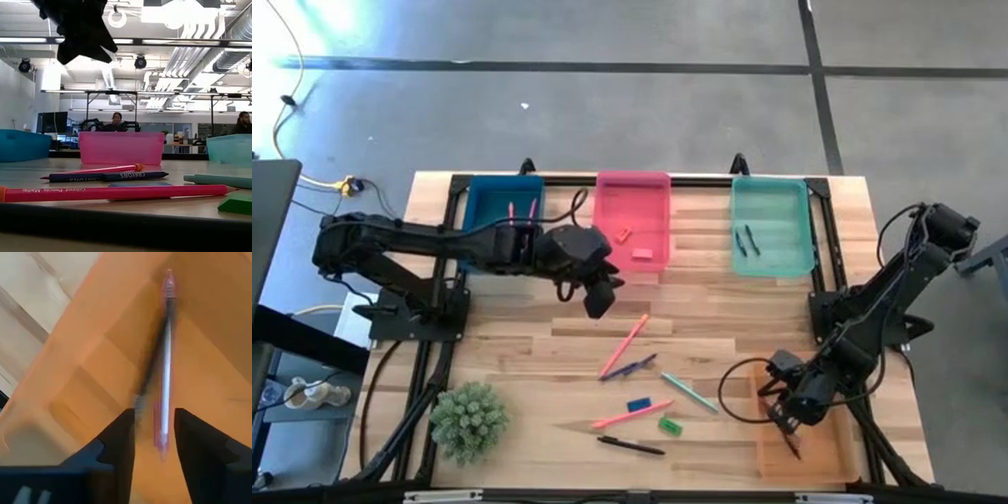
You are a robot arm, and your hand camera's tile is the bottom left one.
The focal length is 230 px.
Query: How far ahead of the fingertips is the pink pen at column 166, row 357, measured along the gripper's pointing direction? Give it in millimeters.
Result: 60
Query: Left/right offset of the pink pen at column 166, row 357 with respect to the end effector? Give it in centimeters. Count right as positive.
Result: 1.0
